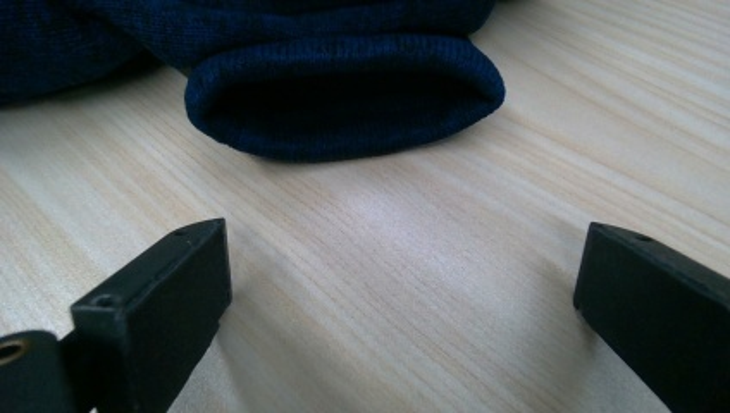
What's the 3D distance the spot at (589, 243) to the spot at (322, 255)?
about 6.7 cm
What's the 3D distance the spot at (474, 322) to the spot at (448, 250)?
about 2.1 cm
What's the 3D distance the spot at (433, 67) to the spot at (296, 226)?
about 6.0 cm
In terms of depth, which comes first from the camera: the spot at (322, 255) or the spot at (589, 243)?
the spot at (589, 243)
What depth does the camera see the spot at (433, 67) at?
about 10.5 cm
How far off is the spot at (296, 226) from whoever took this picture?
about 11.2 cm
